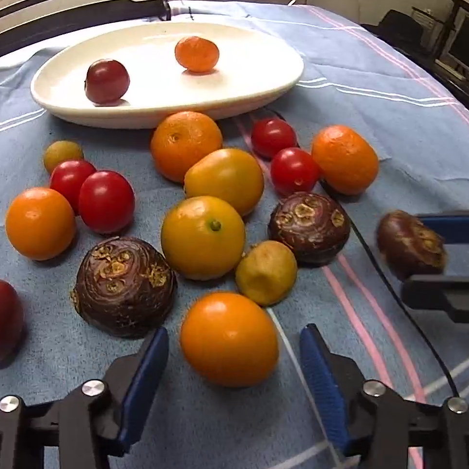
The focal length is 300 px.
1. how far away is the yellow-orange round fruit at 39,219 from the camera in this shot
approx. 4.7 inches
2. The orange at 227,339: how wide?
approx. 1.5 inches
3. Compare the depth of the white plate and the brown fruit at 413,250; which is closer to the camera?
the brown fruit
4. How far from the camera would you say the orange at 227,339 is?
approx. 3.8 inches
